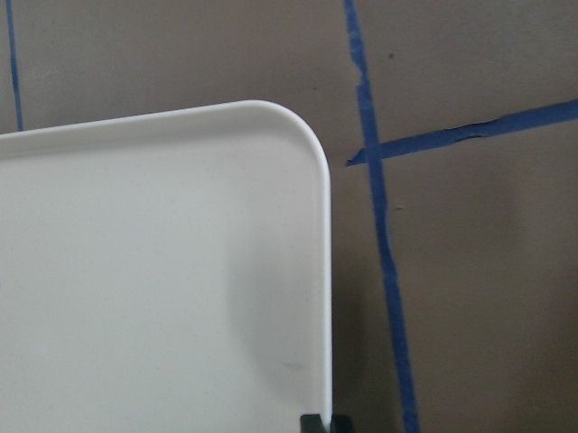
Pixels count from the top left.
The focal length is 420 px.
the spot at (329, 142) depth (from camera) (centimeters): 28.5
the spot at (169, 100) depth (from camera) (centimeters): 35.7
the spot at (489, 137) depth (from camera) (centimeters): 23.8
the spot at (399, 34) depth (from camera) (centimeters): 26.1
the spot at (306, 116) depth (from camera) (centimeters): 29.3
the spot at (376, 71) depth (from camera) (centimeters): 26.9
